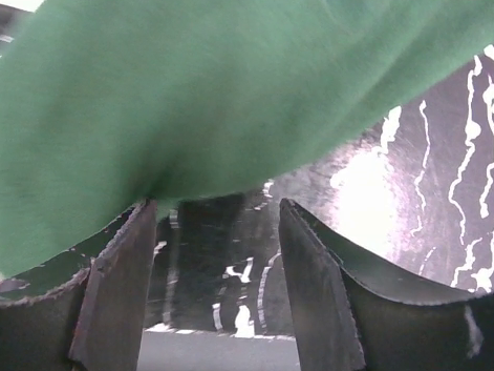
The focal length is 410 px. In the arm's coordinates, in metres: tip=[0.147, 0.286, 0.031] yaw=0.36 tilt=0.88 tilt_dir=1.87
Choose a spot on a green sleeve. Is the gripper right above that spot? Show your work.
Green sleeve: pixel (202, 57)
Going straight down, the gripper lands at: (211, 203)
Error right in the image ≈ -0.004 m
Error up in the image ≈ 0.058 m
Image right, in the arm's axes = (cos(yaw), sin(yaw)) = (cos(0.36), sin(0.36)) = (0.936, 0.352)
Image up, in the arm's axes = (-sin(yaw), cos(yaw)) = (-0.352, 0.936)
Move = error right × image right + error up × image up = -0.004 × (0.936, 0.352) + 0.058 × (-0.352, 0.936) = (-0.024, 0.053) m
Target = tip + move = (0.147, 0.286) + (-0.024, 0.053) = (0.123, 0.339) m
Length of the move = √((-0.024)² + 0.053²) = 0.058 m
Lined up (within 0.02 m)? 0.058 ≥ 0.02, so no
